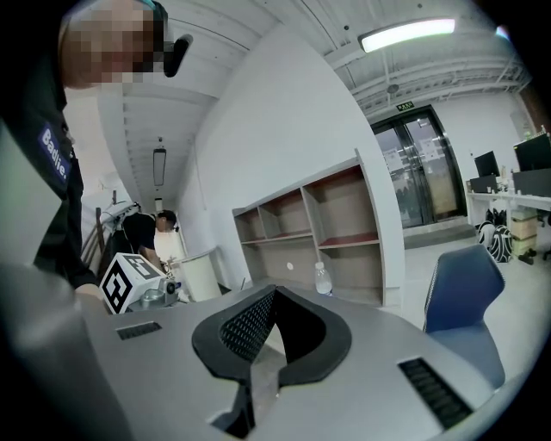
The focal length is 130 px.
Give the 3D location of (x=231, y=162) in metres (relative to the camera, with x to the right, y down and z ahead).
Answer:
(-0.406, -0.526, 1.070)

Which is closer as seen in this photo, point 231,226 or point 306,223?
point 306,223

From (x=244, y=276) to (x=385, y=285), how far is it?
3.958 feet

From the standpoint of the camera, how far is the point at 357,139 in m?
0.45

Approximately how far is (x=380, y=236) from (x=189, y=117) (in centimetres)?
239.1

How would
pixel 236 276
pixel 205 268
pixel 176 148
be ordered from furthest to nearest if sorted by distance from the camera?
pixel 176 148 > pixel 236 276 > pixel 205 268

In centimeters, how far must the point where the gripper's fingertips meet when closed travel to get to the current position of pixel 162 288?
17.1

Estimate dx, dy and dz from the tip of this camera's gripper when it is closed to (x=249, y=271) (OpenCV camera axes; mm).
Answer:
(-201, 332, 836)

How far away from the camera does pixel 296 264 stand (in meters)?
0.79

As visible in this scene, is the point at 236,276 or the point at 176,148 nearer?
the point at 236,276

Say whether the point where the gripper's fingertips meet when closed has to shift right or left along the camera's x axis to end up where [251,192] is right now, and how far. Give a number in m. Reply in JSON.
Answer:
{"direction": "left", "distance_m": 0.176}

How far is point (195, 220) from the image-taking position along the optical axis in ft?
6.87

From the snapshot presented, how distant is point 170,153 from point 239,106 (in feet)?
6.20

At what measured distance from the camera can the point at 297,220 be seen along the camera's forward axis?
2.355ft

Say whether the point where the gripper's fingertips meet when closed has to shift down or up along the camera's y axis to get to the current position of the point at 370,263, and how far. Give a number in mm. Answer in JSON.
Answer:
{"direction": "down", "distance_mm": 136}

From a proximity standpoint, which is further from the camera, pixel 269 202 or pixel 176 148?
pixel 176 148

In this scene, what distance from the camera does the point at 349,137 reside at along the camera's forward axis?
46.4 centimetres

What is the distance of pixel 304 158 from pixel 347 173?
0.26m

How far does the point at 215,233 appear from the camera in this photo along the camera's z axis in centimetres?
155.1

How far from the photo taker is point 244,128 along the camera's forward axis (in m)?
0.88

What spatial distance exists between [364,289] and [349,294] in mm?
74

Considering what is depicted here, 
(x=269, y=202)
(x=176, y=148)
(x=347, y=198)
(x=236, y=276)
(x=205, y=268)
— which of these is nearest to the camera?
(x=347, y=198)

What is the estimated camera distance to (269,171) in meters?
0.80

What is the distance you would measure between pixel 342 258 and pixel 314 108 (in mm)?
775

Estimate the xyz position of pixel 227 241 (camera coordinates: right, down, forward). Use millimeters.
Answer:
(-532, 222, 1358)

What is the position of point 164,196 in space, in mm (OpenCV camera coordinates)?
(-3323, -728, 3142)

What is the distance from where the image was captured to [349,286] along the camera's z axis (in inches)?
22.52
